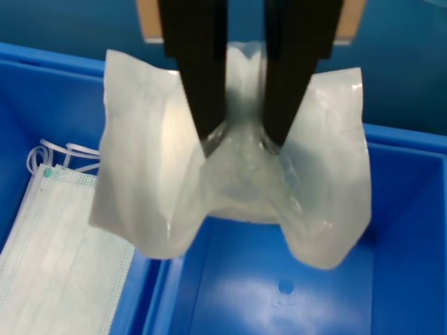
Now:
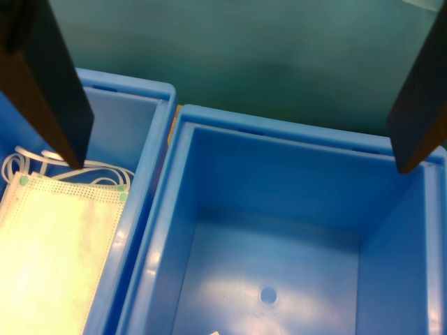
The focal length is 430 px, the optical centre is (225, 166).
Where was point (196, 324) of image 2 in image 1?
[215, 313]
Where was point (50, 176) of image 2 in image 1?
[74, 168]
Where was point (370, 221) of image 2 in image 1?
[387, 215]
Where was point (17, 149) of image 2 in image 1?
[42, 141]
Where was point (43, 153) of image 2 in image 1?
[67, 145]
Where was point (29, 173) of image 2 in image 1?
[53, 165]
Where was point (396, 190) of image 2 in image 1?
[414, 184]
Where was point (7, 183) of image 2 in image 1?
[31, 175]
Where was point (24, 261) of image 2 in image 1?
[49, 250]
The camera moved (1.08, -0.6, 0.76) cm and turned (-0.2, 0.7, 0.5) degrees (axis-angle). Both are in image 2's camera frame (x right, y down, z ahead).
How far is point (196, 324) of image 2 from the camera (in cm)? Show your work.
In image 1: (215, 313)
Lens distortion: small
Corrected for the turn = (215, 313) rotated by (0.2, -0.7, -0.5) degrees = (211, 311)
Parallax in x = 211 − 196 = 15 px
Pixels from centre = 211 − 225 = -14 px
Depth = (focal length × move right − pixels from centre × move ahead) ÷ parallax = (430 × 1.08 − (-14) × 0.76) ÷ 15 = (464.4 − (-10.64)) ÷ 15 = 475.04 ÷ 15 = 31.7 cm
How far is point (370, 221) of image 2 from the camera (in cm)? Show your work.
In image 1: (387, 215)
Lens distortion: small
Corrected for the turn = (387, 215) rotated by (0.2, -0.7, -0.5) degrees = (381, 212)
Parallax in x = 381 − 370 = 11 px
Pixels from centre = 381 − 225 = 156 px
Depth = (focal length × move right − pixels from centre × move ahead) ÷ parallax = (430 × 1.08 − 156 × 0.76) ÷ 11 = (464.4 − 118.56) ÷ 11 = 345.84 ÷ 11 = 31.4 cm
